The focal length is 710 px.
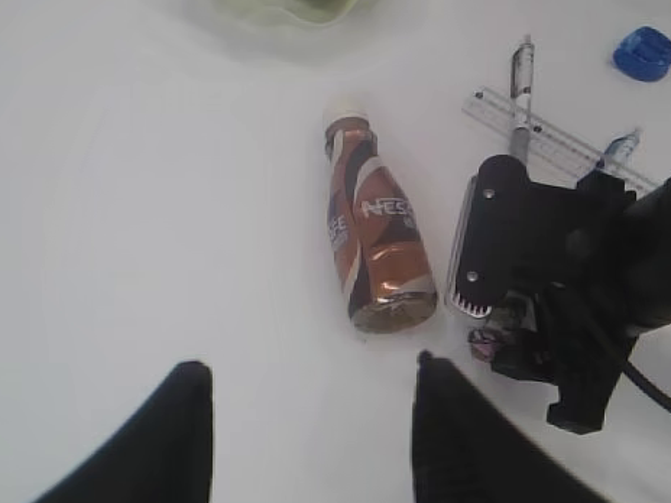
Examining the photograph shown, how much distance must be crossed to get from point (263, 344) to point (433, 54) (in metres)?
0.273

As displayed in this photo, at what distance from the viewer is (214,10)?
1.934ft

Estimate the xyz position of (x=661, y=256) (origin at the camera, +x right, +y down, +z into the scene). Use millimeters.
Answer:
(130, 2, 293)

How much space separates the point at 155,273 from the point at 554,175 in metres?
0.292

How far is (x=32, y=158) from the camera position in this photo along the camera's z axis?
526mm

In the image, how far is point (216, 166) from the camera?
52.3cm

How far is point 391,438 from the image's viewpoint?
44.2cm

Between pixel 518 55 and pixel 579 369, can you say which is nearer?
pixel 579 369

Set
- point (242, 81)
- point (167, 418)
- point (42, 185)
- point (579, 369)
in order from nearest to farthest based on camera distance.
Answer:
1. point (167, 418)
2. point (579, 369)
3. point (42, 185)
4. point (242, 81)

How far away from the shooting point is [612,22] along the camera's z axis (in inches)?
22.97

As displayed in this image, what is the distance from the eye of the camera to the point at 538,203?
0.343m

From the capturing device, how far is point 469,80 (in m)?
0.559

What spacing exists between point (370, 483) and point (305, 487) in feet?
0.127

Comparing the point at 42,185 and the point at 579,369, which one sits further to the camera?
the point at 42,185

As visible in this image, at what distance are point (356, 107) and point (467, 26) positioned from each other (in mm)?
146

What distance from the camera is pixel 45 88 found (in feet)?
1.816

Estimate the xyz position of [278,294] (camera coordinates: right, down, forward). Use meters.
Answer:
(-0.039, 0.029, 0.481)

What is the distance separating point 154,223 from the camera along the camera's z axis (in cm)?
50.3

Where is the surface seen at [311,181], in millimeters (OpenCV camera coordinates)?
(-17, -51, 518)

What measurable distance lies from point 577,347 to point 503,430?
0.907 ft

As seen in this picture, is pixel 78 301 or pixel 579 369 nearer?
pixel 579 369

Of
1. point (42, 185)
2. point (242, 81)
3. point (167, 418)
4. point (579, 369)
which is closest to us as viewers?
point (167, 418)

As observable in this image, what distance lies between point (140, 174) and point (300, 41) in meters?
0.172
